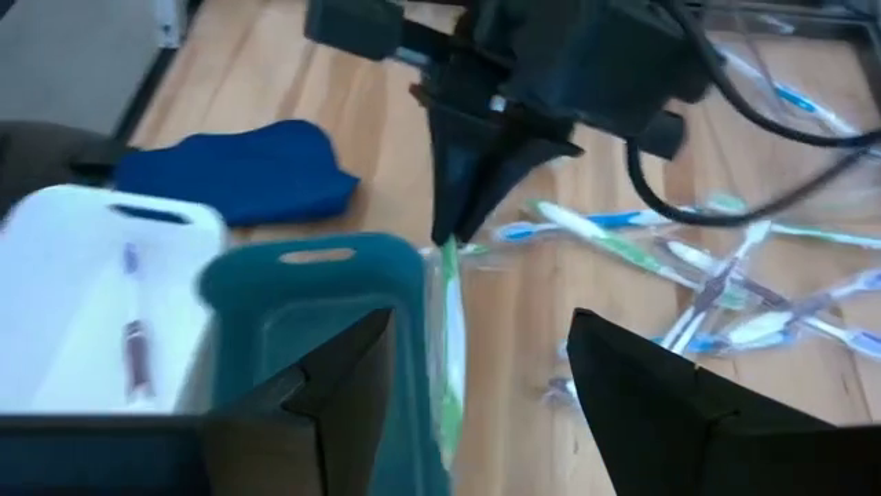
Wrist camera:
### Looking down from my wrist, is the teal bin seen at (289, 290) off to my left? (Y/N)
Y

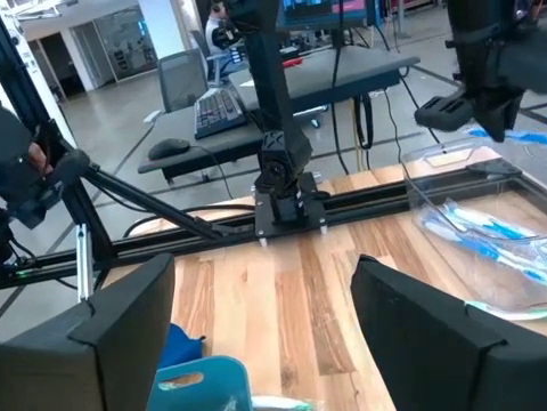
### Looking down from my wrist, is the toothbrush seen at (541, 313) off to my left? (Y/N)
N

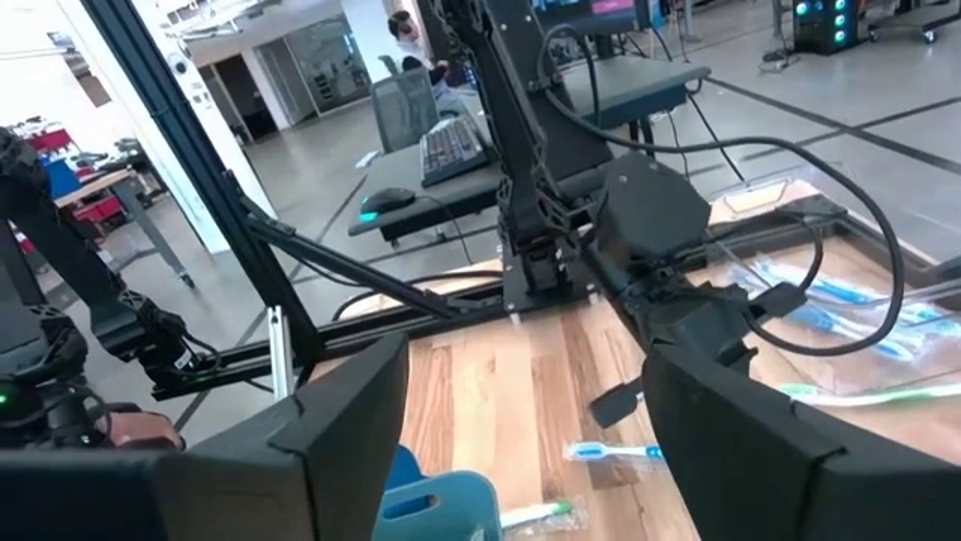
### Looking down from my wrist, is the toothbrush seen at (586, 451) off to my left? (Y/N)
N

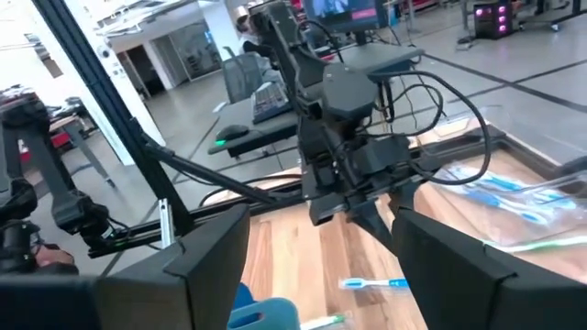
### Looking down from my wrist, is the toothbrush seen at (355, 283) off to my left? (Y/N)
N

